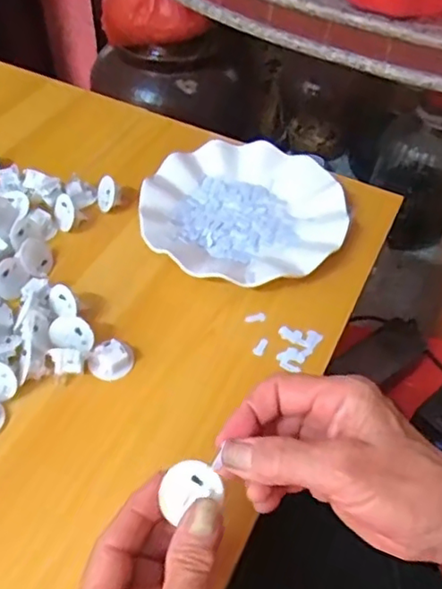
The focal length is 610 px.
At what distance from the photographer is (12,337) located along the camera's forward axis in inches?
17.91

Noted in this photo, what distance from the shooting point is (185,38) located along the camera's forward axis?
3.359 feet

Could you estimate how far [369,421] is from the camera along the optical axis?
30.0 cm

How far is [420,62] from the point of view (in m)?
0.67

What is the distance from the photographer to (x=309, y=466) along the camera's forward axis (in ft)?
0.95

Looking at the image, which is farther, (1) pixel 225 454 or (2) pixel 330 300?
(2) pixel 330 300

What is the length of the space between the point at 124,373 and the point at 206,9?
0.54 metres

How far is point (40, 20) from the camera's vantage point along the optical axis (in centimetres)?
123.2

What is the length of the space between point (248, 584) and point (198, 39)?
0.86 metres

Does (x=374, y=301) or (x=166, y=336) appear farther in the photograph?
(x=374, y=301)

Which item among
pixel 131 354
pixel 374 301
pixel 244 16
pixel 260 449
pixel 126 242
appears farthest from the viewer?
pixel 374 301

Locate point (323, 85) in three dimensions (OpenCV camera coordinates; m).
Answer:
(0.208, -0.422, 1.215)

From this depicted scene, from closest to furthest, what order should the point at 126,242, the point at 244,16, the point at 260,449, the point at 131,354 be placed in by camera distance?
the point at 260,449
the point at 131,354
the point at 126,242
the point at 244,16

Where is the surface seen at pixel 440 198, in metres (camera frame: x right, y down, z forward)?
(0.401, -0.176, 1.097)

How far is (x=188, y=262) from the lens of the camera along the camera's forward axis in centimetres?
51.3

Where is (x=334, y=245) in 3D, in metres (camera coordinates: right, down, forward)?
(0.098, -0.042, 0.521)

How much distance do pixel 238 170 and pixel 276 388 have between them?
325 millimetres

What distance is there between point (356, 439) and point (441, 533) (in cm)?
5.5

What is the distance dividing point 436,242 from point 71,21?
847 millimetres

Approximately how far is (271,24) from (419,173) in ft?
1.51

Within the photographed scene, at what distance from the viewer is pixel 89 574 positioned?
0.992ft

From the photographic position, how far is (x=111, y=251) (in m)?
0.53

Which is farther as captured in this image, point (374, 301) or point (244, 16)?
point (374, 301)
